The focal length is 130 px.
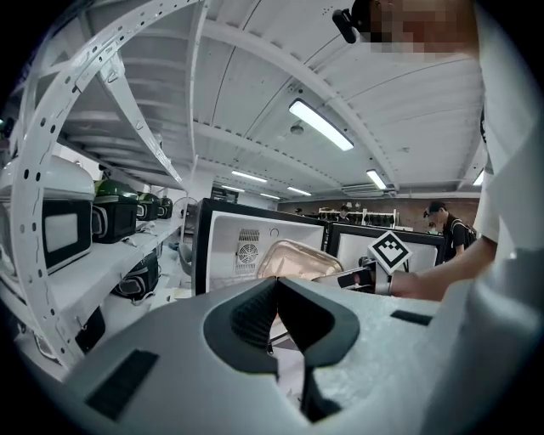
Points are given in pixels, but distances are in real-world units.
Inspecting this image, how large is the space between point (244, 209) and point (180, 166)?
15.569ft

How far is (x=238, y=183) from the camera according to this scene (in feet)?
14.58

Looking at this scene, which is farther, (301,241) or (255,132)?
(255,132)

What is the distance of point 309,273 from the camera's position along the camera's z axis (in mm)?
243

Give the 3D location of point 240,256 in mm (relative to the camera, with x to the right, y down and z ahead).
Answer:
(-129, 162, 490)

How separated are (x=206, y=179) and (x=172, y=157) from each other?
2.95 m

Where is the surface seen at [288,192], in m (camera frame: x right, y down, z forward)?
(0.566, -0.855, 4.670)

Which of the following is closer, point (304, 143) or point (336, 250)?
point (336, 250)

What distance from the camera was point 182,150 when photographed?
1.22m

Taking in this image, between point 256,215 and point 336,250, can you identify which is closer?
point 256,215

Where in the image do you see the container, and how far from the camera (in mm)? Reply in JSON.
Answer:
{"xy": [297, 257], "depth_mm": 260}

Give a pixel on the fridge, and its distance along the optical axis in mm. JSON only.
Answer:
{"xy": [242, 247], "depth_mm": 494}

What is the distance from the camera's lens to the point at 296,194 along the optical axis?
15.560 ft

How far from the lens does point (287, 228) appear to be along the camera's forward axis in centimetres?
59.1

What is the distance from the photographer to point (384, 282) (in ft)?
0.49

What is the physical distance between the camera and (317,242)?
1.503 feet

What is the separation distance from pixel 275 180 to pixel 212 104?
10.346ft

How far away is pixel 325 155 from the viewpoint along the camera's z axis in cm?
274.9

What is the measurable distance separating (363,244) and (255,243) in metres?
0.41
